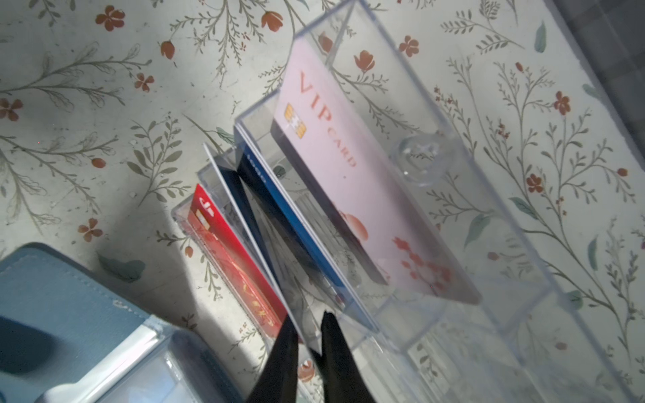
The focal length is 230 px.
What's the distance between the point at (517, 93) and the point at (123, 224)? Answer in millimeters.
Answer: I get 311 mm.
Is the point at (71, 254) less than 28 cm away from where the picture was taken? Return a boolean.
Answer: true
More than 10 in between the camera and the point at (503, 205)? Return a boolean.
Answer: false
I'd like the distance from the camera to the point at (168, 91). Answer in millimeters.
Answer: It's about 151 mm away.
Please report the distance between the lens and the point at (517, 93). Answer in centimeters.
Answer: It's 19.2 cm away.
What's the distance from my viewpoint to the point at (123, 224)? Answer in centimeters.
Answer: I'd estimate 13.9 cm.
